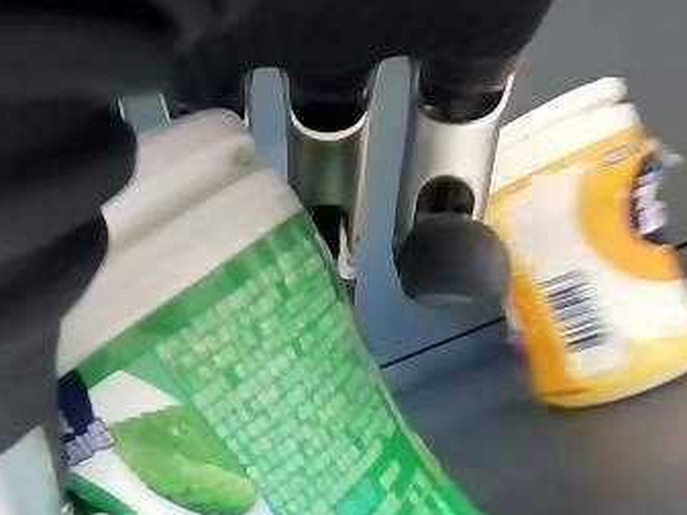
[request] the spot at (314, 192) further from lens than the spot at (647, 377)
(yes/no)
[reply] no
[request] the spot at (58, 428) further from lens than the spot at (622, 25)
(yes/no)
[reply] no
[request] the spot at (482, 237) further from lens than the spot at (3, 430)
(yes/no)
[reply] yes
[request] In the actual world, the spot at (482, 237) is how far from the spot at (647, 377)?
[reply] About 0.091 meters apart.
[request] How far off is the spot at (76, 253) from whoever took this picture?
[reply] The depth is 0.063 meters.
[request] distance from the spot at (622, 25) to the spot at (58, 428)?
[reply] Somewhere around 0.313 meters.
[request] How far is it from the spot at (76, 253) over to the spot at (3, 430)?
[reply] 0.021 meters
